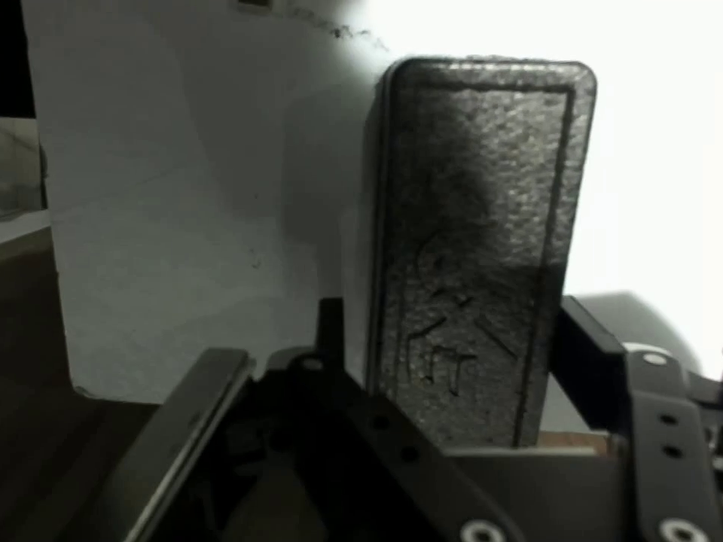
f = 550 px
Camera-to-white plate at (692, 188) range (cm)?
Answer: 17
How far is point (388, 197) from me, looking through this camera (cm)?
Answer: 16
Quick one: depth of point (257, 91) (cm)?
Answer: 17
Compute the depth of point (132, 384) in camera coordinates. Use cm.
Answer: 20
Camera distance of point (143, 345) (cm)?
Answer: 19
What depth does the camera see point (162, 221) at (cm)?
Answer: 18
